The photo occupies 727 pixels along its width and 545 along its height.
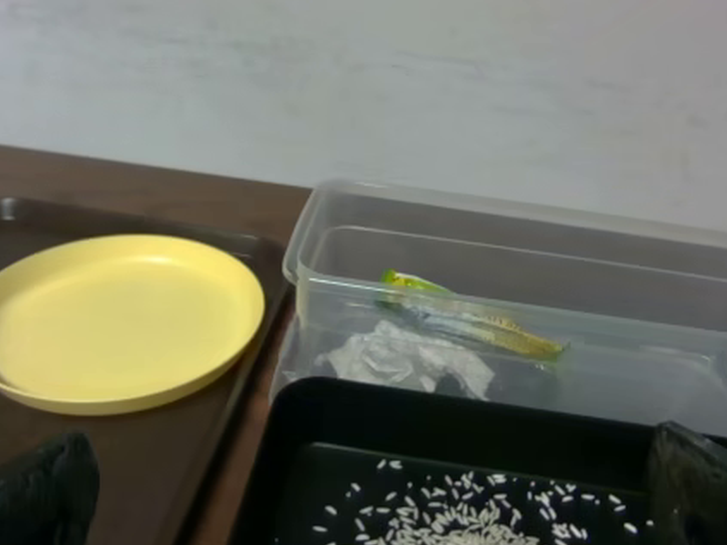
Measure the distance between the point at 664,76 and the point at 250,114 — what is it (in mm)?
404

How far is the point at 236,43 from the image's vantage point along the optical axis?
54.5 cm

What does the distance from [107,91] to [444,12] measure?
35.4cm

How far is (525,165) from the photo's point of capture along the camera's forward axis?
57.5 cm

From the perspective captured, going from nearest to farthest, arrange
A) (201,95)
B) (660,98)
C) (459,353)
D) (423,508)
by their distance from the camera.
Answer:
(423,508) → (459,353) → (660,98) → (201,95)

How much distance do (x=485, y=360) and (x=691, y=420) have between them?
0.441 ft

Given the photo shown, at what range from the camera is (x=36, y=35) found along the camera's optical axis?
0.560 meters

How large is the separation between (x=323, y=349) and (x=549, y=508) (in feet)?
0.491

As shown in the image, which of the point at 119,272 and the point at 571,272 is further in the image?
the point at 119,272

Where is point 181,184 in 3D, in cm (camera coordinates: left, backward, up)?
(19.2, -58.7, 9.3)

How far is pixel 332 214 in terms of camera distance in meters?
0.368

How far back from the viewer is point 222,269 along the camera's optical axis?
1.403ft

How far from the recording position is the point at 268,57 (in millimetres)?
548

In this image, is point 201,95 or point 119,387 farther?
point 201,95

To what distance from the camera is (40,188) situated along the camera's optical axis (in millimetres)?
543

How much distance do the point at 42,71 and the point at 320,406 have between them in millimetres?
507

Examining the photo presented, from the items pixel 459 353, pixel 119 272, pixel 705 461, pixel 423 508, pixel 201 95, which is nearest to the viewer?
pixel 705 461

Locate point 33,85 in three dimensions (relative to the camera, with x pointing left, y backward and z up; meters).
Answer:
(0.351, -0.587, 0.200)

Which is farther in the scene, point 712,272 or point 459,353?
point 712,272

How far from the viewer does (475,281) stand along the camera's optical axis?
0.393m

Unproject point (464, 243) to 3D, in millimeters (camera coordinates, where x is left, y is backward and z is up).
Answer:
(-69, -380, 20)

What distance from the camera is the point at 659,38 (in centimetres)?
50.4

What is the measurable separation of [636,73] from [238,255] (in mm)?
404
